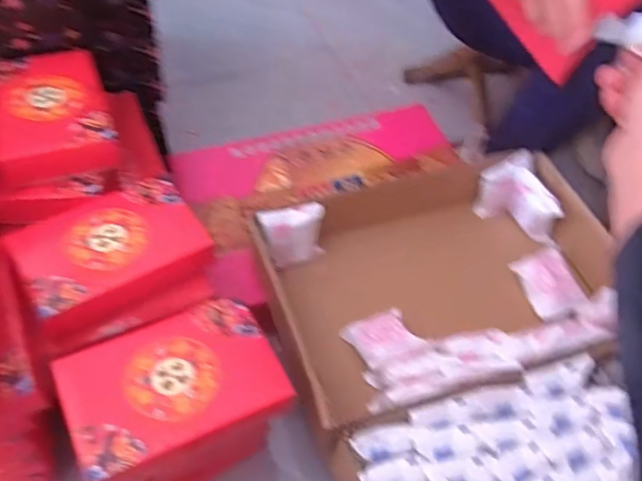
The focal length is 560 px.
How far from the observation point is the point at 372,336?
688 mm

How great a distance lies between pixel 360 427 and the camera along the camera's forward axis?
57.7 centimetres

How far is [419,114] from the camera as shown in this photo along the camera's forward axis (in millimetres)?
1016

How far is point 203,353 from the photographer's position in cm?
53.3

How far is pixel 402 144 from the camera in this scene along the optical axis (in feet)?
3.228

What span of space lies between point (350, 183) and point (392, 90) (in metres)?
0.425

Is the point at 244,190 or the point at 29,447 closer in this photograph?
the point at 29,447

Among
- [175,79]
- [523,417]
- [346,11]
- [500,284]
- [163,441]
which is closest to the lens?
[163,441]

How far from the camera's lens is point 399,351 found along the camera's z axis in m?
0.657

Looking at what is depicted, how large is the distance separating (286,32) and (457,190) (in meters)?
0.734

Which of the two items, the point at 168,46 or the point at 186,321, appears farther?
the point at 168,46

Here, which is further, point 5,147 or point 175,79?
point 175,79

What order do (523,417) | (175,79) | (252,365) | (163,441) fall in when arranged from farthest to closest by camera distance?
(175,79) > (523,417) > (252,365) > (163,441)

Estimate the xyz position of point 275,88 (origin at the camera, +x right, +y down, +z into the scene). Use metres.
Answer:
(-0.098, -0.329, 1.227)

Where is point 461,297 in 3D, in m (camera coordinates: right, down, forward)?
(0.225, 0.093, 0.898)

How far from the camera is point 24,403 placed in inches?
20.74

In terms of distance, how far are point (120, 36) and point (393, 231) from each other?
48.2 cm

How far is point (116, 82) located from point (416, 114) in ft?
1.675

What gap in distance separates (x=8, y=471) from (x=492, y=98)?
97.8 centimetres

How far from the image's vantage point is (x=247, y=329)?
0.569 meters

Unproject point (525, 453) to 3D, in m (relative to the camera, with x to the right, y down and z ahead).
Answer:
(0.215, 0.225, 0.580)

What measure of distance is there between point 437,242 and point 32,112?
59.3cm

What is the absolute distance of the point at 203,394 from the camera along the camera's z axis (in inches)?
20.10
